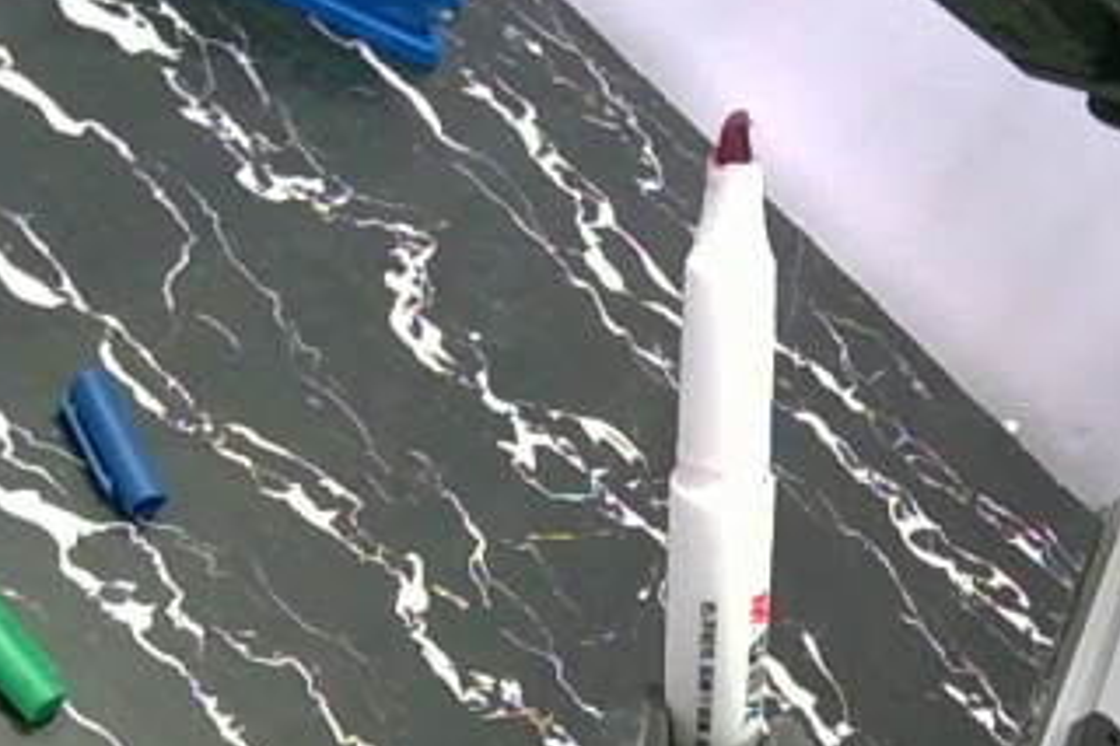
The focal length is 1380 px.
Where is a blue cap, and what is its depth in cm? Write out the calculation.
Pixel: (99, 411)
Endpoints: (81, 377), (149, 515)
Size in the image = √((149 - 81)² + (515 - 377)²) = 154 px
Real size ≈ 4.2 cm
Distance = focal length · real size / size in the image = 1380 · 4.2 / 154 = 37.6 cm
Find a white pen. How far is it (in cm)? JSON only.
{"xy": [722, 481], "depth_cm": 12.6}
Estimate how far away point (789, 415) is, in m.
0.57
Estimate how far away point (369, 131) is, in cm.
50.5
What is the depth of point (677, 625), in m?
0.13
